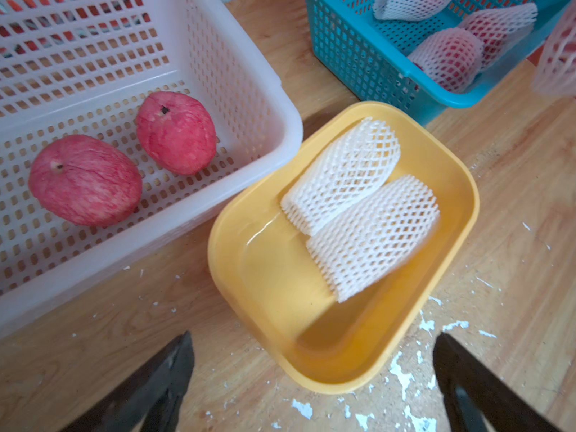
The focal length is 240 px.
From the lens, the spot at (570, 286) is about 0.255 m away.
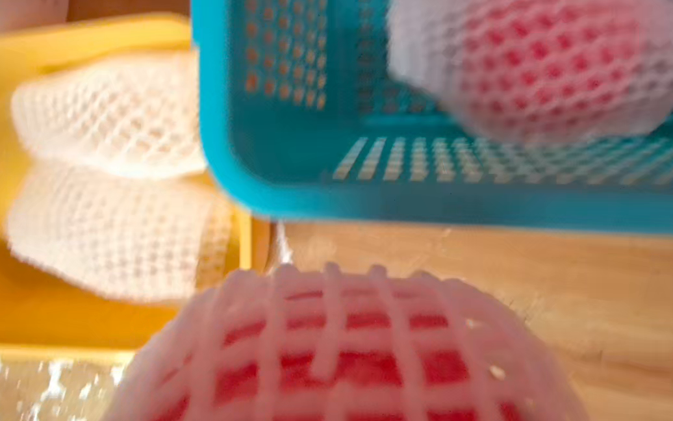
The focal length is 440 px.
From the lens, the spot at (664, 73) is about 0.173 m away.
